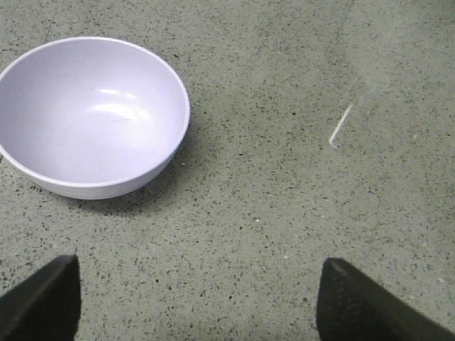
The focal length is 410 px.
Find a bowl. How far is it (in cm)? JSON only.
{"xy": [86, 114], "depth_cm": 32.6}
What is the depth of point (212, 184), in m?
0.33
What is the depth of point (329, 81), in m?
0.41
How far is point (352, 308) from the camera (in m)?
0.10
